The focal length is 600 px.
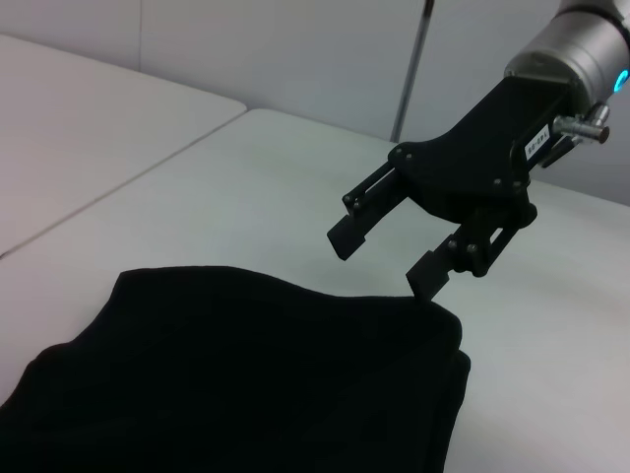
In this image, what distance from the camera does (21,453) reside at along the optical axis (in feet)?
0.959

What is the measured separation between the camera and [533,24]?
704mm

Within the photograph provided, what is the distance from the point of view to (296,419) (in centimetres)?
33.7

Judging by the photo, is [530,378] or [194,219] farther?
[194,219]

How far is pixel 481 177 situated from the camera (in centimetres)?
31.0

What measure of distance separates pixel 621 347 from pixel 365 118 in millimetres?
450

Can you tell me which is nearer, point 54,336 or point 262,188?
point 54,336

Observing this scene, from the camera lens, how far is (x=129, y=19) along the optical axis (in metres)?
0.851

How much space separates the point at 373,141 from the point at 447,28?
16.2 centimetres

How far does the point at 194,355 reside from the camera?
36.7cm

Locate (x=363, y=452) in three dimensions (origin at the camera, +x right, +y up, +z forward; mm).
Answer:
(29, -114, 323)

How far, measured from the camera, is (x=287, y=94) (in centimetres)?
82.6

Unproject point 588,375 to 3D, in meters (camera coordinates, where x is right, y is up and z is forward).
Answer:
(0.199, -0.097, 0.431)

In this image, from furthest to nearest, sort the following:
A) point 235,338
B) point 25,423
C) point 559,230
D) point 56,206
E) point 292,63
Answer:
point 292,63 → point 559,230 → point 56,206 → point 235,338 → point 25,423

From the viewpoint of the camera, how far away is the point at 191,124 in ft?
2.392

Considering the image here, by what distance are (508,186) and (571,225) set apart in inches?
15.90

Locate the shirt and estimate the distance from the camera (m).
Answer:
(246, 385), 0.353 m

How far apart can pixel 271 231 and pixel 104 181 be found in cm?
16.6
